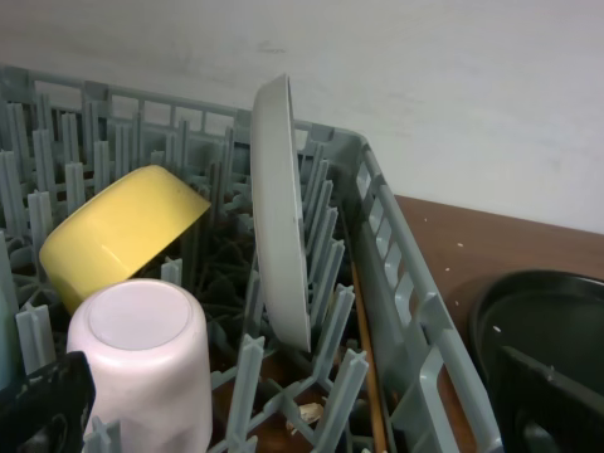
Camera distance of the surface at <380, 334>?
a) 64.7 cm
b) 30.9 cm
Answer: b) 30.9 cm
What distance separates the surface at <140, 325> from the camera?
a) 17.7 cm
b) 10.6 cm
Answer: a) 17.7 cm
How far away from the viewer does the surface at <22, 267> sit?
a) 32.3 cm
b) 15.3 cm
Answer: a) 32.3 cm
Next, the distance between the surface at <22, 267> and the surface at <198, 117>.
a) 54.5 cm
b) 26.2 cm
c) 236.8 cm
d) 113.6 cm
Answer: b) 26.2 cm
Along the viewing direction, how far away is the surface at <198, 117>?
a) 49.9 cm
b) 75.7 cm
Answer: a) 49.9 cm
